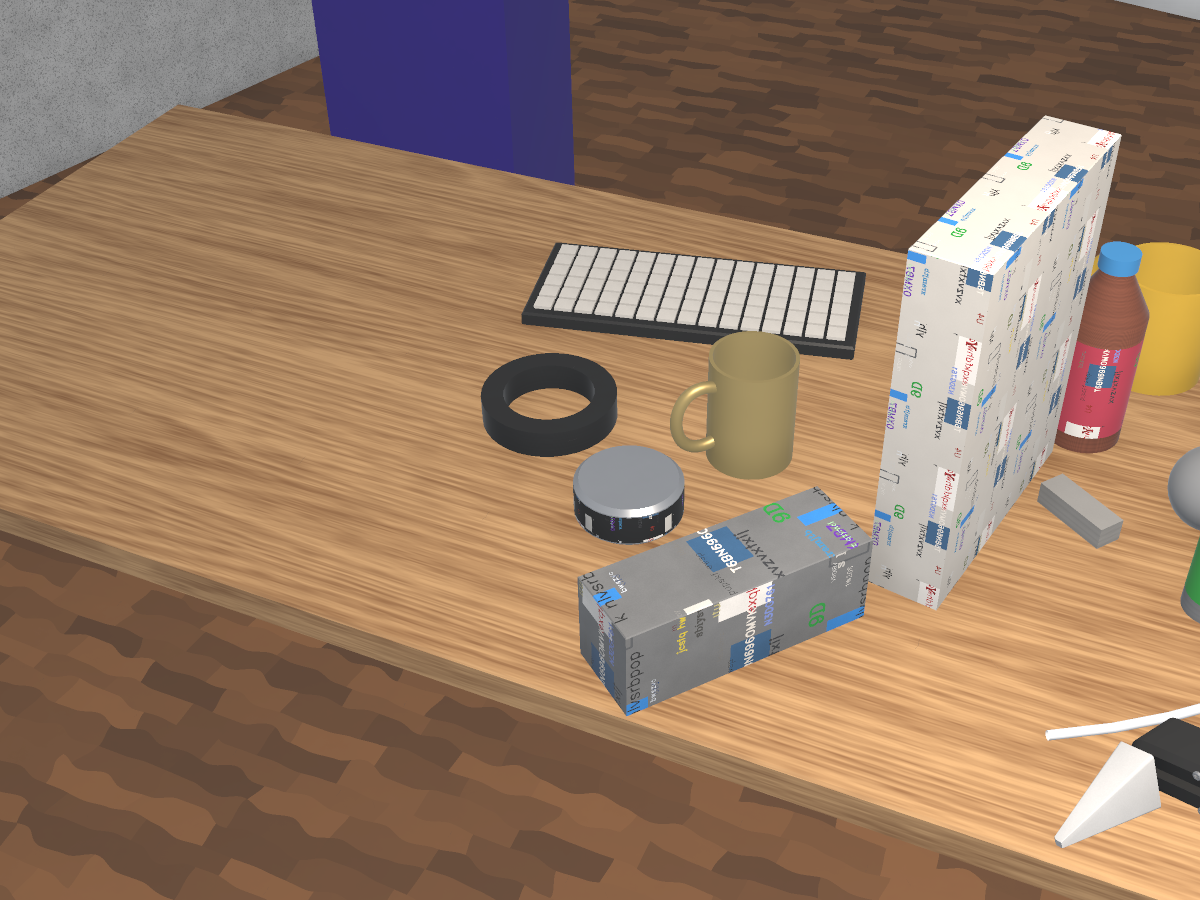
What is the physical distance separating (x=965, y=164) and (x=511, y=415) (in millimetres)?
2151

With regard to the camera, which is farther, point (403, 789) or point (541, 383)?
point (403, 789)

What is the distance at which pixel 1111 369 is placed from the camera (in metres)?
1.14

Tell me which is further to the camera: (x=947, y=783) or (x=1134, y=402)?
(x=1134, y=402)

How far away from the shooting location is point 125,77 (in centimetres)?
318.7

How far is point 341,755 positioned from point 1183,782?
4.241ft

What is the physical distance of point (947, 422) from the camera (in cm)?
95.4

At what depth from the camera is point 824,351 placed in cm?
129.3

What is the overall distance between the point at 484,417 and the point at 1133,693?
54.3cm

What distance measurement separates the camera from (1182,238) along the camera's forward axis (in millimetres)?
2842

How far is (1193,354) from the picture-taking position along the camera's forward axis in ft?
4.01

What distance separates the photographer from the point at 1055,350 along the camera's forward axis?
1.07 metres

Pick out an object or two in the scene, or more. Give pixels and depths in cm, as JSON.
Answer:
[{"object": "box", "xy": [722, 598], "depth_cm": 95.8}, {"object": "bottle", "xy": [1105, 353], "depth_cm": 112.6}]

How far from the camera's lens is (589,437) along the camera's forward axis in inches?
47.14

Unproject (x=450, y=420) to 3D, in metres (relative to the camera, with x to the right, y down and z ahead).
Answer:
(-0.126, -0.025, 1.237)

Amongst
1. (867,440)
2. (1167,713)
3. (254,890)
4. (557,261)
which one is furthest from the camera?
(254,890)

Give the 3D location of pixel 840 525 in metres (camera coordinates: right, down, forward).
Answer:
(0.165, 0.052, 1.012)

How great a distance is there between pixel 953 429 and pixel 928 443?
24 mm
